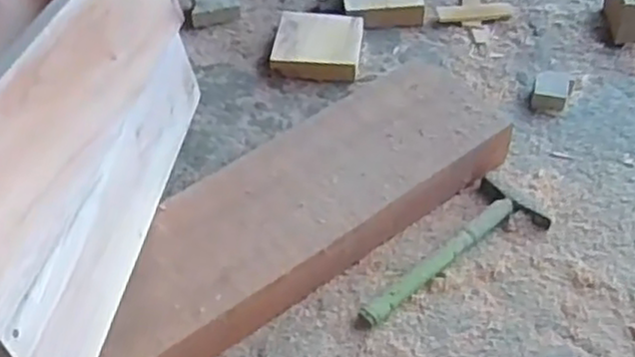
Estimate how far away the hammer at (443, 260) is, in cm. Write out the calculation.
Edges: (357, 322), (548, 215)
Real size parallel to the image plane ≈ 22.8 cm
Size in pixels = √((548 − 357)² + (322 − 215)²) = 219 px
Focal length ≈ 720 px
Distance = focal length × real size / size in pixels = 720 × 22.8 / 219 = 75.0 cm
